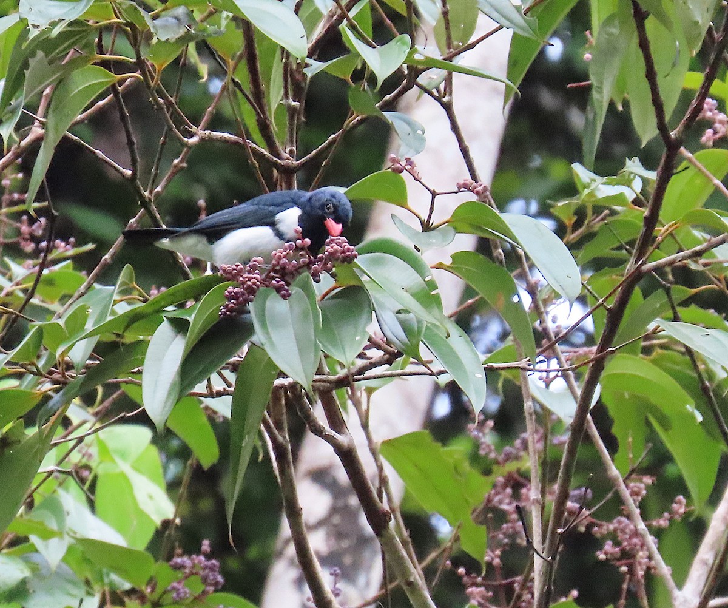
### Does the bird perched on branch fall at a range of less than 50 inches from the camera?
yes

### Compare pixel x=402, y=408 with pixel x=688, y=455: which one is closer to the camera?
Closer: pixel x=688, y=455

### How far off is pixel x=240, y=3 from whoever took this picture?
22.8 inches, roughly.

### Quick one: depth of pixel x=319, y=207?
Approximately 37.0 inches.

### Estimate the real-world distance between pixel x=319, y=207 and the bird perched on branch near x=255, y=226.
Just about 1.9 inches.

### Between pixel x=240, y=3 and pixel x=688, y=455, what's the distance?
About 14.3 inches.

